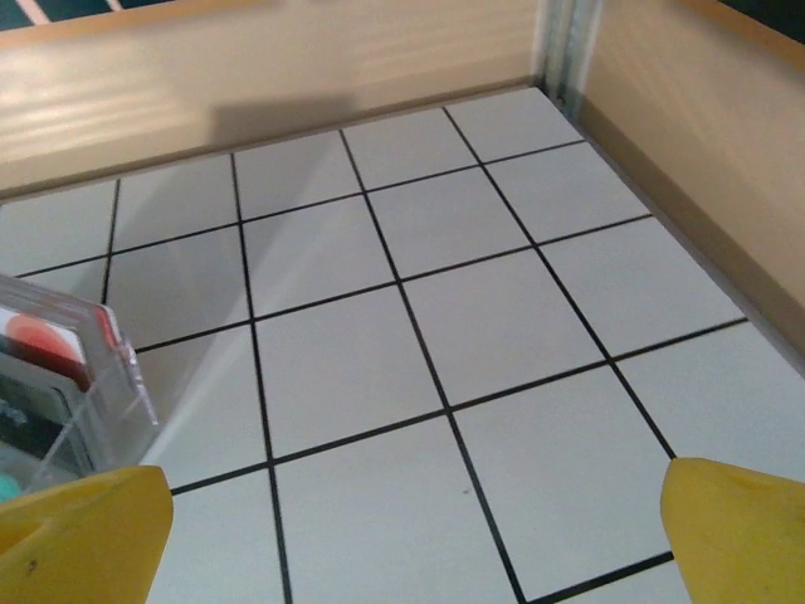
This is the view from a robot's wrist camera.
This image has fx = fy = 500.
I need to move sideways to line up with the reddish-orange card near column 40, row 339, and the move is seven inches left.
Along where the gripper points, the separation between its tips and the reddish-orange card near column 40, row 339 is five inches.
